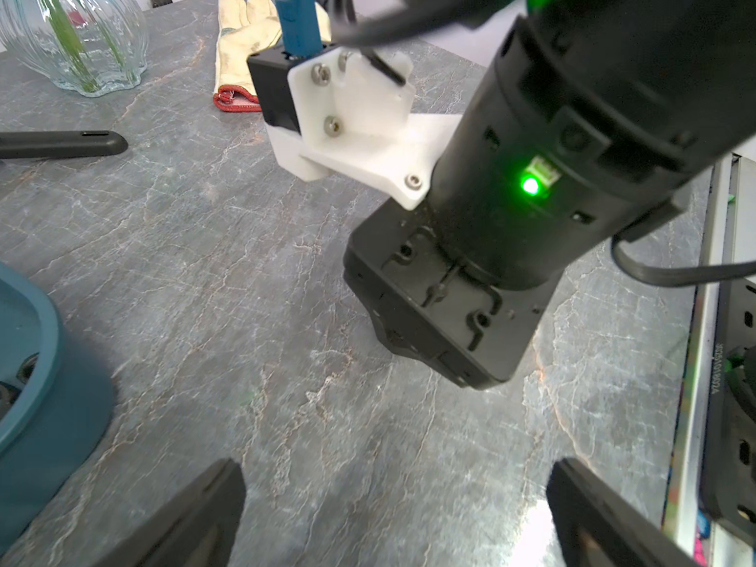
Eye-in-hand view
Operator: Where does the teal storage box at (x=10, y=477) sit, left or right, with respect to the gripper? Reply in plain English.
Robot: Horizontally, the teal storage box at (x=10, y=477) is offset from the gripper to the left.
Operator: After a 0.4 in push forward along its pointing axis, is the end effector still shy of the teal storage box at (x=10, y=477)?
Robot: Yes
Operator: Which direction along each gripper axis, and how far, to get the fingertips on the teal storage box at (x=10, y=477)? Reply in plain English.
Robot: In the gripper frame, the offset from the fingertips to the teal storage box at (x=10, y=477) is 5.8 in left, 1.2 in down and 0.8 in forward.
